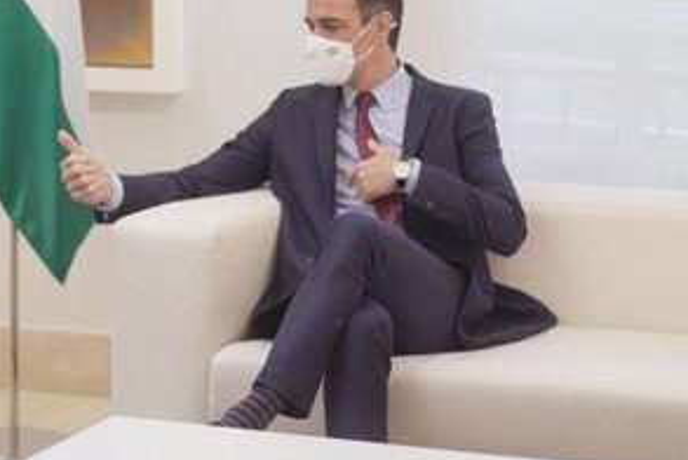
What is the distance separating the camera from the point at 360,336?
4.18 metres

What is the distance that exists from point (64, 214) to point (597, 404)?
5.07 ft

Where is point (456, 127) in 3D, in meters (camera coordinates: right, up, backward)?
(0.25, 0.22, -4.63)

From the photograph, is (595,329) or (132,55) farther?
(132,55)

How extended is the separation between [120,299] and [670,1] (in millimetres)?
1815

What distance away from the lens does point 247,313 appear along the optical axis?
4491 mm

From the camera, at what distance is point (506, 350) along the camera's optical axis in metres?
4.39

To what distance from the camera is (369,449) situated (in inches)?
121

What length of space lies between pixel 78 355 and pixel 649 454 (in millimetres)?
2275

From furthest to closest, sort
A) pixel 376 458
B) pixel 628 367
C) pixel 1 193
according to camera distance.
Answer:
pixel 1 193
pixel 628 367
pixel 376 458

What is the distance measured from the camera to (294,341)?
4138 millimetres

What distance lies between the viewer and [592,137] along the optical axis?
554 centimetres

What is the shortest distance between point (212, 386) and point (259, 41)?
5.22 feet

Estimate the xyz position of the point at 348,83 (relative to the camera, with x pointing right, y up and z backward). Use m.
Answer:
(0.01, 0.33, -4.71)

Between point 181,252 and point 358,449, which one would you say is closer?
point 358,449

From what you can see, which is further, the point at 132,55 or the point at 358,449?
the point at 132,55

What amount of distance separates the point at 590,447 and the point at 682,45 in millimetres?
1634

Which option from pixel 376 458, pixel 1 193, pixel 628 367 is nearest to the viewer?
pixel 376 458

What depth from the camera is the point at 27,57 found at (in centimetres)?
501

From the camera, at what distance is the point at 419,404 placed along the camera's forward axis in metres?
4.25

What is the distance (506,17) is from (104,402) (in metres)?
1.54

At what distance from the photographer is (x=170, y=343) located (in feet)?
14.2

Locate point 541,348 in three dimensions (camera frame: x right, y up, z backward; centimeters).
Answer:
(41, -25, -441)
